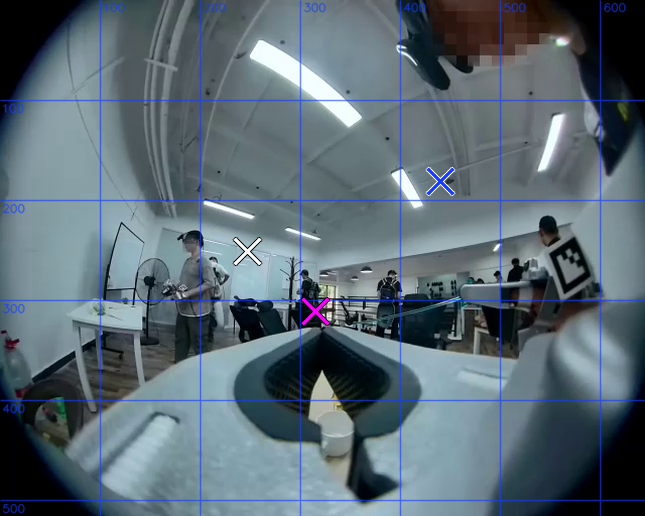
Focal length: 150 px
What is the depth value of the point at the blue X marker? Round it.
About 10 ft.
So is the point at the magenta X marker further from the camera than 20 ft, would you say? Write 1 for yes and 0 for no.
0
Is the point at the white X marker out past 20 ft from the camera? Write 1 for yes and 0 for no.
0
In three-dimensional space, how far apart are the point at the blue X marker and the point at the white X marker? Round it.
About 18 ft.
